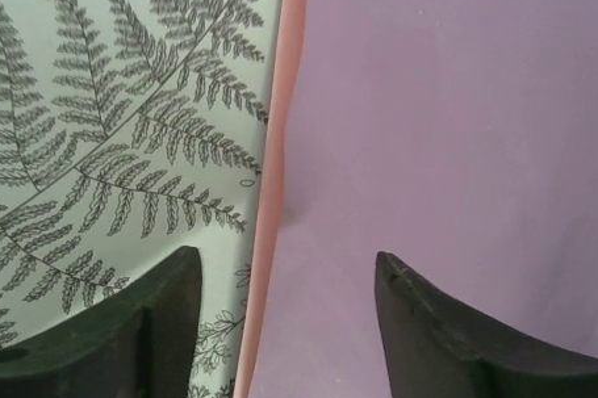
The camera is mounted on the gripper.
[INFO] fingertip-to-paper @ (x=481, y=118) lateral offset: Right 8.4 centimeters
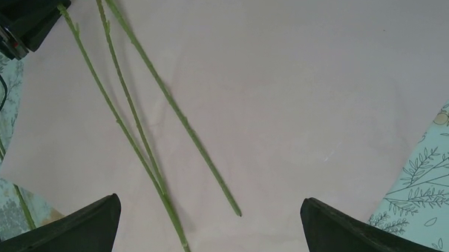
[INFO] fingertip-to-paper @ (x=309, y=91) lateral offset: Right 9.6 centimeters
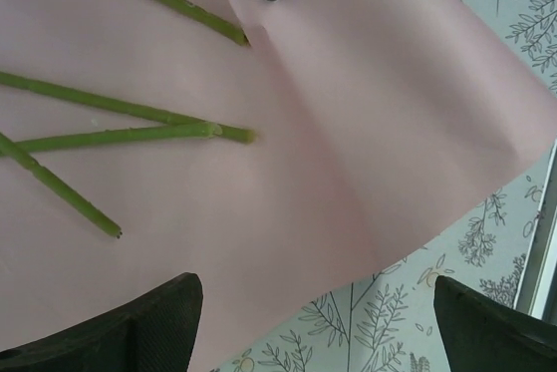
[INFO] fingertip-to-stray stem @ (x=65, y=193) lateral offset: Left 11.1 centimeters
